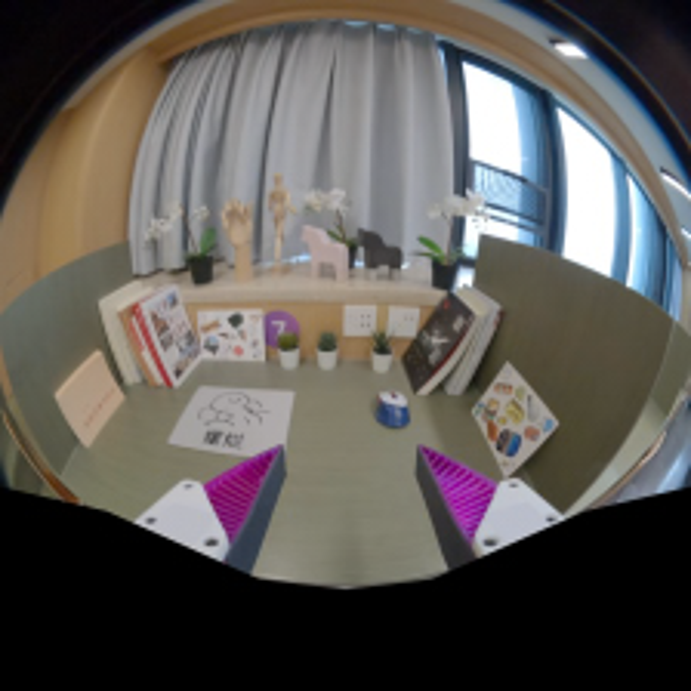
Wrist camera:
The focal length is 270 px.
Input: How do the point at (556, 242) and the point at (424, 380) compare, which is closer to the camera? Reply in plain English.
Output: The point at (424, 380) is nearer.
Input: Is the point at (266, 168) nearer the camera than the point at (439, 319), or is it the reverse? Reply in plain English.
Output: The point at (439, 319) is nearer.
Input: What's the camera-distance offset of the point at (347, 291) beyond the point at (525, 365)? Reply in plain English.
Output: Estimated 0.24 metres.
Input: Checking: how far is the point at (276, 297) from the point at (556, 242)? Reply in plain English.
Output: They're about 1.55 metres apart.
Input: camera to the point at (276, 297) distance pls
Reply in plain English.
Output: Close to 0.70 metres.
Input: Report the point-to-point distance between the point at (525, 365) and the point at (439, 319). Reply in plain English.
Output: About 0.27 metres apart.
